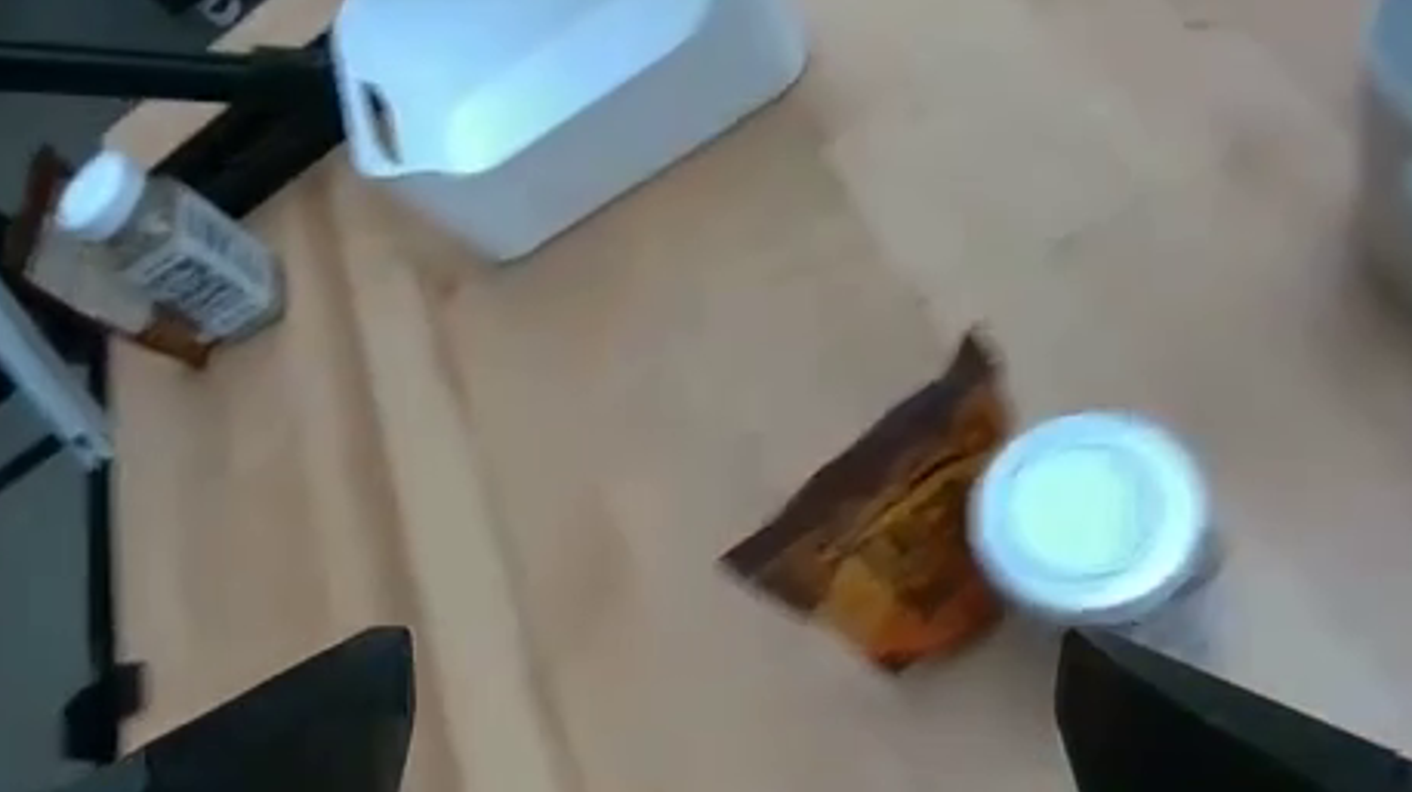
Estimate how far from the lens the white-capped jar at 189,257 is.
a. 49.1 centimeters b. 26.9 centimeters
a.
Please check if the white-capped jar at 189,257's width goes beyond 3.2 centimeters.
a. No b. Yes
b.
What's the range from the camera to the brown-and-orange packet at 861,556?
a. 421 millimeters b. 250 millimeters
b.
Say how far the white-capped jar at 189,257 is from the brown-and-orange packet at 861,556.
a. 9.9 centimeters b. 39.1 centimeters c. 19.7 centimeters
b.
